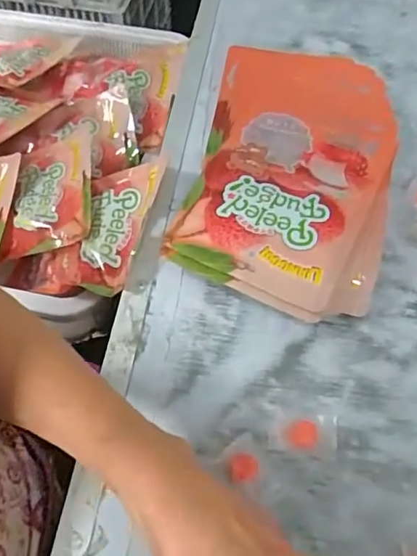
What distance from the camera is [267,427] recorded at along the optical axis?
0.40 m

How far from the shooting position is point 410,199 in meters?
0.52

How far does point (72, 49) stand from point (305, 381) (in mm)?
657

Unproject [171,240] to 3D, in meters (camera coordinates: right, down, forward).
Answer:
(-0.034, -0.034, 0.467)

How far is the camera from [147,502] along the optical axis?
276mm

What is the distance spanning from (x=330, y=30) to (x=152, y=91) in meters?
0.26

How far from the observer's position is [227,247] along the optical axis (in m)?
0.46

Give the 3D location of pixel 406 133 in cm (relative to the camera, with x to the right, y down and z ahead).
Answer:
(22.2, -16.2, 57.6)

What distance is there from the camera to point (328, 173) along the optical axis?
0.51m

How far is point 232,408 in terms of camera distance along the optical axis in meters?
0.41

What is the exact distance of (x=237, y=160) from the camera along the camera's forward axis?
0.51 meters

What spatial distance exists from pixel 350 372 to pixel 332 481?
0.09m

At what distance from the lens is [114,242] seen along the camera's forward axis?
52.2 cm

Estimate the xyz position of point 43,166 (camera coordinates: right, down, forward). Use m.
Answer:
(-0.199, -0.134, 0.611)

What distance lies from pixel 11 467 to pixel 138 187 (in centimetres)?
30.5

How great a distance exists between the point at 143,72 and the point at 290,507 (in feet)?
1.82

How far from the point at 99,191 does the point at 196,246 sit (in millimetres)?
165

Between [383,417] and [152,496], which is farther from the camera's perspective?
[383,417]

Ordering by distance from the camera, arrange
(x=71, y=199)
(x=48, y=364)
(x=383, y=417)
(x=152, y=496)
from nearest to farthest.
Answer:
(x=152, y=496) < (x=48, y=364) < (x=383, y=417) < (x=71, y=199)

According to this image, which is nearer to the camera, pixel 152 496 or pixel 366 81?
pixel 152 496

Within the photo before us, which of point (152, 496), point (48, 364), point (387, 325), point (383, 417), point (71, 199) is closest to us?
point (152, 496)

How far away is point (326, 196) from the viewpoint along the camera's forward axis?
19.06 inches
